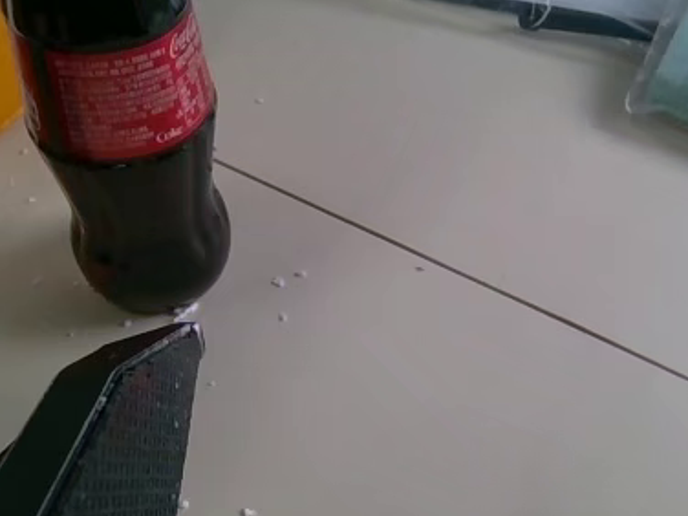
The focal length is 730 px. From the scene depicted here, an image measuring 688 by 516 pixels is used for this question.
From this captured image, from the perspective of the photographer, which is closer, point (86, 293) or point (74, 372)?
point (74, 372)

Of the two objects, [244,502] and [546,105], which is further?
[546,105]

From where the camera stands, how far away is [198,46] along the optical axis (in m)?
0.215

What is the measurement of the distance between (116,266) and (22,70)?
3.08 inches

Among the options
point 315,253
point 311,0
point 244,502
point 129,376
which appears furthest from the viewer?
point 311,0

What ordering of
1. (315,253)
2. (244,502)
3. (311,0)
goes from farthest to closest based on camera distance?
(311,0)
(315,253)
(244,502)

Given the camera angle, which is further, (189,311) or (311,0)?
(311,0)

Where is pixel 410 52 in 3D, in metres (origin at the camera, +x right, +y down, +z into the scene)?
(0.035, -0.108, 0.387)

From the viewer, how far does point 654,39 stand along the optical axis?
36.1cm

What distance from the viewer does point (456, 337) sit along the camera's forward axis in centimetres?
27.0

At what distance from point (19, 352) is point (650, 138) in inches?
11.76

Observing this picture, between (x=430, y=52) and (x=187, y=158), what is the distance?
7.92 inches

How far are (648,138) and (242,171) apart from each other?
0.198m

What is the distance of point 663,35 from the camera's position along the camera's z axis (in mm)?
359

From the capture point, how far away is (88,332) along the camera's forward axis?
0.261m

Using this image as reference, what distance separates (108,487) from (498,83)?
1.122 ft

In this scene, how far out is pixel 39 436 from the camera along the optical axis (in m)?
0.067

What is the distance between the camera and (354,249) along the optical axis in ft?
0.968

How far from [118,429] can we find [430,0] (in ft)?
1.279

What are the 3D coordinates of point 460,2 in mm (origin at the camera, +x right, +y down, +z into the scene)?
(66, -144, 416)

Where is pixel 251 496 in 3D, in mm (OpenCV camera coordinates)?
(-29, 75, 222)

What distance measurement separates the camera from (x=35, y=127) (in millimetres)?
210

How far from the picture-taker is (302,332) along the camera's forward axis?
0.877ft
